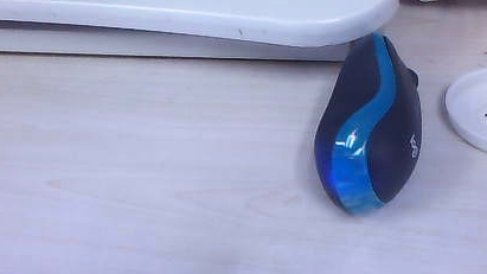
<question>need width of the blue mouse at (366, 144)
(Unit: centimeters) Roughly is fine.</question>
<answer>Something like 5 cm.</answer>
